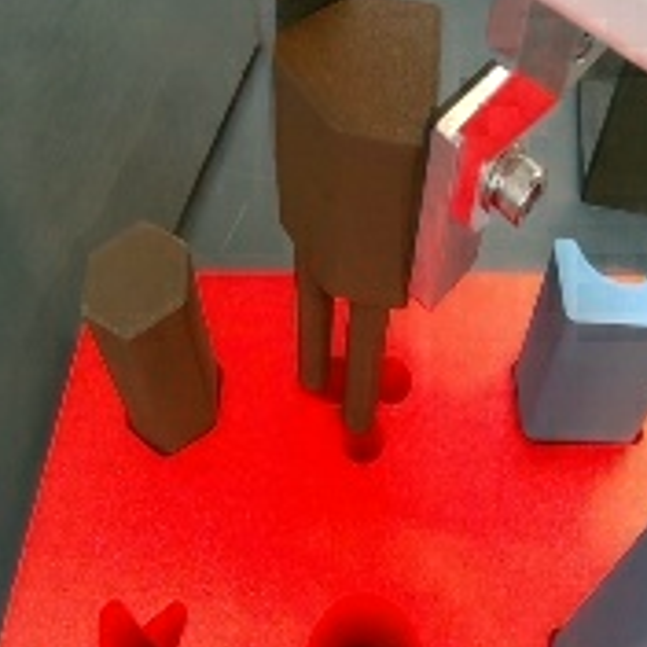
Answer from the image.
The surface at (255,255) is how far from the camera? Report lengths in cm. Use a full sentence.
The surface at (255,255) has a depth from the camera of 30.3 cm.
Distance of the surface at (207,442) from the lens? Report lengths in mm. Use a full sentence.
The surface at (207,442) lies at roughly 199 mm from the camera.
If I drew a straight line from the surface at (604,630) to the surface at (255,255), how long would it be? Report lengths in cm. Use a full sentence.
Measured in 3D, the distance from the surface at (604,630) to the surface at (255,255) is 21.4 cm.
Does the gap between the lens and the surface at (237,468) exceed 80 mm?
yes
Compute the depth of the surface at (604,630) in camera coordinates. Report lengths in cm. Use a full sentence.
The surface at (604,630) has a depth from the camera of 13.1 cm.
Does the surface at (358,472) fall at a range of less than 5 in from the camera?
no
